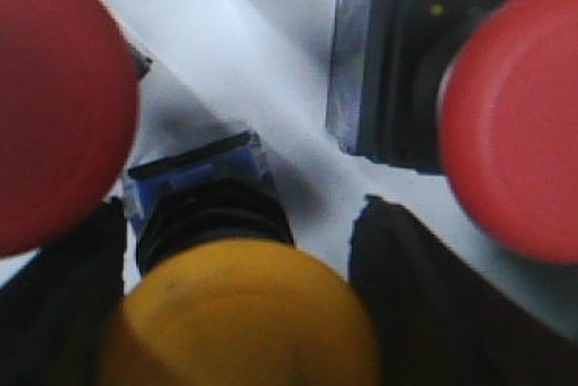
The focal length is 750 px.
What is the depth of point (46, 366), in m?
0.08
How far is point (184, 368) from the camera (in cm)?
9.4
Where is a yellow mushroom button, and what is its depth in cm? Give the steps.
Location: (237, 362)
Endpoints: (98, 361), (378, 361)
Span in the image = 378 − 98 = 280 px
Physical span ≈ 3.7 cm
Distance from the camera = focal length × physical span / span in the image = 750 × 3.7 / 280 = 9.9 cm
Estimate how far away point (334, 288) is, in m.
0.10
